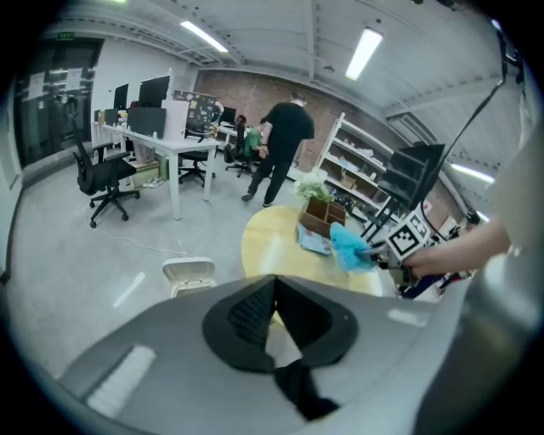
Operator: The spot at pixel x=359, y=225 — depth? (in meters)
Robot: Approx. 2.821m.
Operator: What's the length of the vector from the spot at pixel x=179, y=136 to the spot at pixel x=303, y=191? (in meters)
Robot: Approx. 1.003m.
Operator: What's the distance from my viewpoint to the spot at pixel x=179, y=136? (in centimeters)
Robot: Approx. 77.5cm.
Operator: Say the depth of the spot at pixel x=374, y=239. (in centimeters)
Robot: Approx. 227.4cm.
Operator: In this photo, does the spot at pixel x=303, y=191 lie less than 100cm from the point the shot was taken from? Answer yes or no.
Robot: Yes.
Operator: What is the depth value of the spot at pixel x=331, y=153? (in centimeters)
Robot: Approx. 292.2cm.
